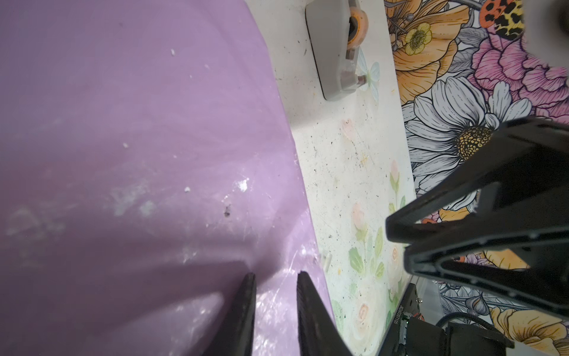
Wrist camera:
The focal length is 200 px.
is point x=392, y=252 more distant from the lens than the grey plastic tape dispenser @ x=333, y=53
Reply YES or NO.

YES.

is point x=251, y=67 more distant from the lens than point x=364, y=20
Reply YES or NO.

NO.

is point x=151, y=73 more distant from the lens than point x=341, y=38
Reply YES or NO.

NO.

is point x=336, y=38 more distant from the lens than point x=221, y=158
Reply YES or NO.

YES.

